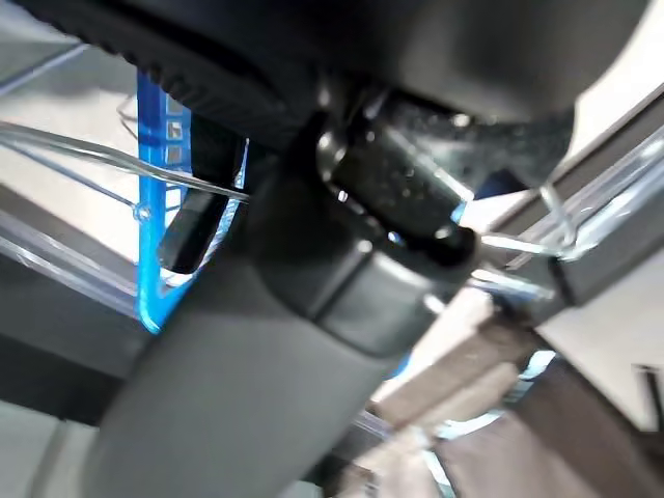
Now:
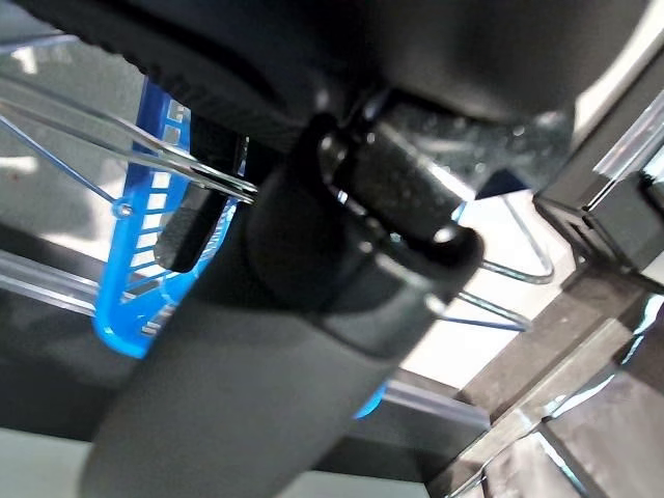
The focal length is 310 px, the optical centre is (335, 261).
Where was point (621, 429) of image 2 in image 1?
[495, 458]
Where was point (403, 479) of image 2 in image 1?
[300, 477]
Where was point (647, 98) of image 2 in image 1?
[574, 190]
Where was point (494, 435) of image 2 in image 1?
[388, 446]
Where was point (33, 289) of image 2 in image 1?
out of view
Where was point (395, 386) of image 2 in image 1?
hidden
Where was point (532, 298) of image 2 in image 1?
[449, 331]
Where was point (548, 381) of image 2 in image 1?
[446, 406]
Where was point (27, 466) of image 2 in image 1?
out of view
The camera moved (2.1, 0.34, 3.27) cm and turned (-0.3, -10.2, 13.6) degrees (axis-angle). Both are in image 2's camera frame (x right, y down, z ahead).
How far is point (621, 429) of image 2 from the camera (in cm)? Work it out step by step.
Same point in image 1: (495, 458)
Lens distortion: small
With the camera's turn undone = (495, 458) rotated by (0.3, 10.2, -13.6) degrees = (622, 426)
Disparity in y = 426 − 429 = -3 px, too small to triangulate
Depth by eye ≈ 79.3 cm
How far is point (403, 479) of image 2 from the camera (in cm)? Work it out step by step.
Same point in image 1: (300, 477)
Lens distortion: small
With the camera's turn undone = (300, 477) rotated by (0.3, 10.2, -13.6) degrees = (407, 472)
Disparity in y = 472 − 479 = -7 px, too small to triangulate
Depth by eye ≈ 87.0 cm
